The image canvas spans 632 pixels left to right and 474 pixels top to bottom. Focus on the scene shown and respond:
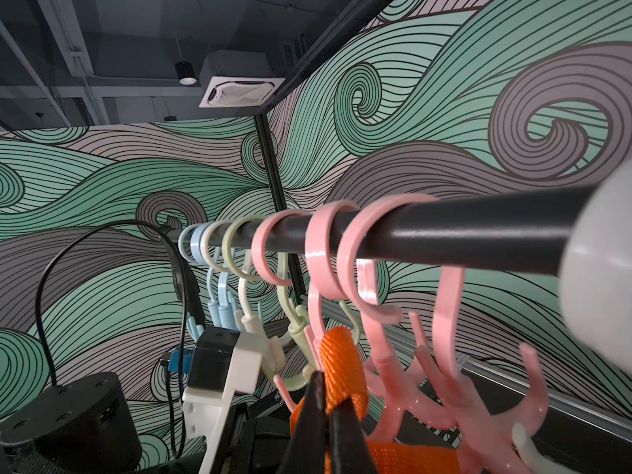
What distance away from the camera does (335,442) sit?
2.54 inches

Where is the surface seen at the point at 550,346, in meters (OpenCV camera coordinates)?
(0.313, 0.136, 0.346)

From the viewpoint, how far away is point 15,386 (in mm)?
563

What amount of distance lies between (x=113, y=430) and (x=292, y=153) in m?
0.65

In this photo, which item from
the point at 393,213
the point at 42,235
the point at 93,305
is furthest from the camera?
the point at 93,305

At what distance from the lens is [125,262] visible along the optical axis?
2.163 ft

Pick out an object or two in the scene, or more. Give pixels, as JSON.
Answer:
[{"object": "pink hooks", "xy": [446, 312]}, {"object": "orange strap", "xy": [341, 361]}, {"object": "black rail", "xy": [470, 230]}]

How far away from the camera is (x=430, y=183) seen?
432 millimetres

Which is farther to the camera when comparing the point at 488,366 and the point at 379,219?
the point at 488,366

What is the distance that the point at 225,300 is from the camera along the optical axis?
0.24 m

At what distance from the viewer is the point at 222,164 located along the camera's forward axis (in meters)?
0.77

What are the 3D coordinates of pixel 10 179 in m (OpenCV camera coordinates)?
(-0.606, -0.107, 0.544)

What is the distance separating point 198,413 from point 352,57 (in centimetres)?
54.5

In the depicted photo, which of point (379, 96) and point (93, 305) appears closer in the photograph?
point (379, 96)

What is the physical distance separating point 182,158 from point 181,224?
6.36 inches

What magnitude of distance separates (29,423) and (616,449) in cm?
53.6

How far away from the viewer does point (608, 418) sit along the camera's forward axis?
0.30 metres

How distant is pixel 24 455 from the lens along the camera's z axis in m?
0.17
